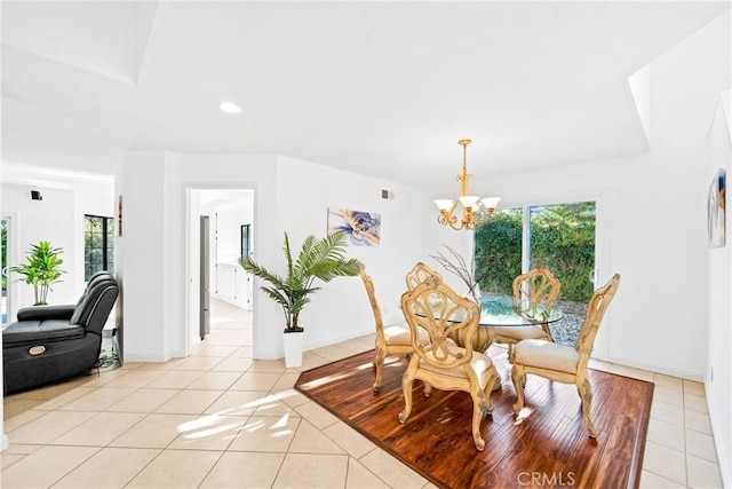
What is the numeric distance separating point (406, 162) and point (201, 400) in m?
3.24

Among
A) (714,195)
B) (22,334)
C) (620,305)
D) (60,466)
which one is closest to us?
(60,466)

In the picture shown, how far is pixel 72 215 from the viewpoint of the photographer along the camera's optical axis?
5336mm

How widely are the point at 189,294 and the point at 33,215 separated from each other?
3.88m

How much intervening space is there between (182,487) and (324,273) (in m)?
1.99

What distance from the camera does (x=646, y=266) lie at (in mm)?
3189

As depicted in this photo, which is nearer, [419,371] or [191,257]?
[419,371]

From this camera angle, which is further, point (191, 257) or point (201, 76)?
point (191, 257)

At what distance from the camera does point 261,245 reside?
3.46 meters

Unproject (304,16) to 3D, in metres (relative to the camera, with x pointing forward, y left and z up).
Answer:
(1.39, 0.28, 1.06)

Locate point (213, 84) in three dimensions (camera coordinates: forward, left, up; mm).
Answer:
(1976, 1009, 1058)

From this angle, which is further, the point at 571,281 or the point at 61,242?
the point at 61,242

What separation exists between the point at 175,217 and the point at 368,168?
2.43 meters

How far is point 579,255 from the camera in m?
3.74

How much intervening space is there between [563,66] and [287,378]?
3.26 m

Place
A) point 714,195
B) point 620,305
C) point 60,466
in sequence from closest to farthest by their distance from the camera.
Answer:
point 60,466
point 714,195
point 620,305

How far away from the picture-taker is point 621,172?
11.0 feet

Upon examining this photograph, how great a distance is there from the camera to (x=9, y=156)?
3.64m

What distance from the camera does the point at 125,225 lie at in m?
3.32

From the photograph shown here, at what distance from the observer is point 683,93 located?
2.45 metres

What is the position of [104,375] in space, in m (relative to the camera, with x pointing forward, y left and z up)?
(2.99, 2.61, -1.30)

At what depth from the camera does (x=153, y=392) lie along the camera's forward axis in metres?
2.62

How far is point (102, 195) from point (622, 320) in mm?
8409
